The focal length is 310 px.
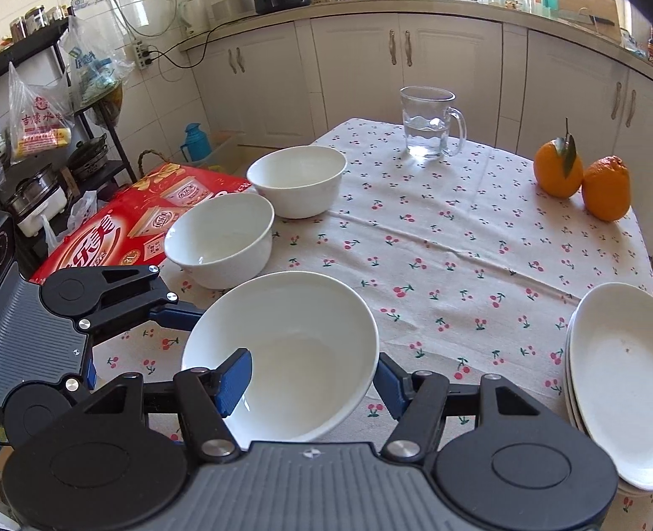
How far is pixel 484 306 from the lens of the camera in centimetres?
24.6

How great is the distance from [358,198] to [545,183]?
0.881 feet

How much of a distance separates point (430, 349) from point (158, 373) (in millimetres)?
226

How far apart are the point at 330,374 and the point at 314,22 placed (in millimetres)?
1349

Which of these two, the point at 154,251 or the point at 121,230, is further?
the point at 121,230

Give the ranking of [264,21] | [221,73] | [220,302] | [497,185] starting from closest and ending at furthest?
[220,302] → [497,185] → [264,21] → [221,73]

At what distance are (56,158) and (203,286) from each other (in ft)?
4.430

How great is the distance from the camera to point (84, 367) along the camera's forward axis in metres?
0.115

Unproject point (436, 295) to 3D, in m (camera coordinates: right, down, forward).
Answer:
(0.096, 0.025, 0.261)

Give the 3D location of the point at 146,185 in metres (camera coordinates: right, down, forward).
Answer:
(-0.365, -0.169, 0.554)

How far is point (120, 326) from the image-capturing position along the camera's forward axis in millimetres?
154

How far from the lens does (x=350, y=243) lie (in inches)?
12.51

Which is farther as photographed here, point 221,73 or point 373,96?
point 221,73

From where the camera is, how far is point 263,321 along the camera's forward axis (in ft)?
0.575

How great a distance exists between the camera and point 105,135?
106.9 cm

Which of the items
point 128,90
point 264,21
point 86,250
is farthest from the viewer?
point 128,90

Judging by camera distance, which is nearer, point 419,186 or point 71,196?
point 419,186

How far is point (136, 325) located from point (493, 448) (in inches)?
7.52

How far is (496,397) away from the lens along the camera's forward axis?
78 millimetres

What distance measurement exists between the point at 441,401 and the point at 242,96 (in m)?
1.745

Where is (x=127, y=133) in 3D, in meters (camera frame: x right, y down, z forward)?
(-1.030, -0.716, 1.300)

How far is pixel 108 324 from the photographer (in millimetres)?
143

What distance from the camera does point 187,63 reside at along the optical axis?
1.404 meters
